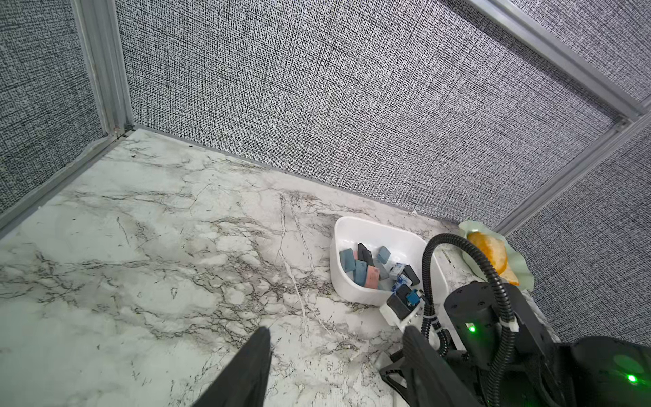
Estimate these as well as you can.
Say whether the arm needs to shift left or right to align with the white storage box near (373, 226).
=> Right.
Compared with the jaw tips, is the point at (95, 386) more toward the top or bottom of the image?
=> Bottom.
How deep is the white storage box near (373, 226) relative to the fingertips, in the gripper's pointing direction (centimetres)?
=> About 36.8 cm.
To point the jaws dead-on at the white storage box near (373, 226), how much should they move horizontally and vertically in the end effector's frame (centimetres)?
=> Right: 9.1 cm and down: 17.3 cm.
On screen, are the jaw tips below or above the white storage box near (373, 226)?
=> Below.
